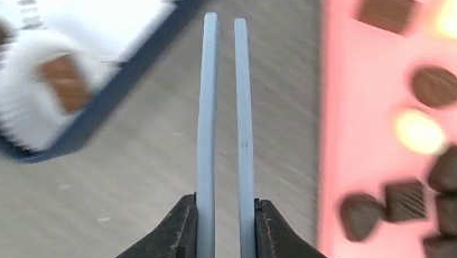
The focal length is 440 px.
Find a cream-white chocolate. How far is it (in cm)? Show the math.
Pixel: (418, 130)
Opposite edges: (399, 112), (438, 152)
Apparent size = sqrt((438 - 399)^2 + (152 - 112)^2) = 56 px
True size ≈ 3.5 cm
Distance from the camera = focal length * true size / apparent size = 440 * 3.5 / 56 = 27.5 cm
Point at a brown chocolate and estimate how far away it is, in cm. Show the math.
Pixel: (385, 10)
Opposite edges: (361, 2), (411, 18)
Apparent size = sqrt((411 - 361)^2 + (18 - 2)^2) = 52 px
True size ≈ 3.2 cm
Distance from the camera = focal length * true size / apparent size = 440 * 3.2 / 52 = 27.1 cm
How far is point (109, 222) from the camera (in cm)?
29.8
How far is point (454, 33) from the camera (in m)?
0.27
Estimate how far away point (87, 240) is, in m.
0.30
